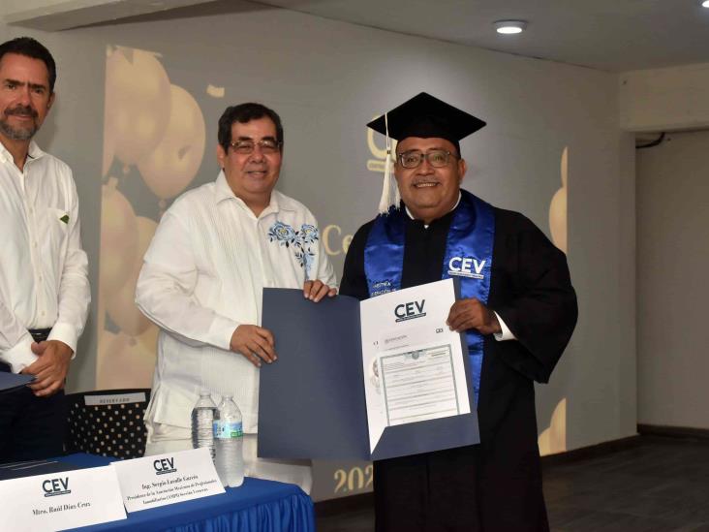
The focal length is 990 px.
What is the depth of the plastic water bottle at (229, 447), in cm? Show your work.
Edges: (227, 395), (230, 487)
Actual span ≈ 23.2 cm
Apparent span = √((230 - 227)² + (487 - 395)²) = 92 px
Depth = focal length · actual span / apparent span = 990 · 23.2 / 92 = 249.7 cm
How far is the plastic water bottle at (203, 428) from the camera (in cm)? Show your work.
Edges: (205, 390), (202, 447)
Actual span ≈ 15.3 cm
Apparent span = √((205 - 202)² + (447 - 390)²) = 57 px
Depth = focal length · actual span / apparent span = 990 · 15.3 / 57 = 265.7 cm
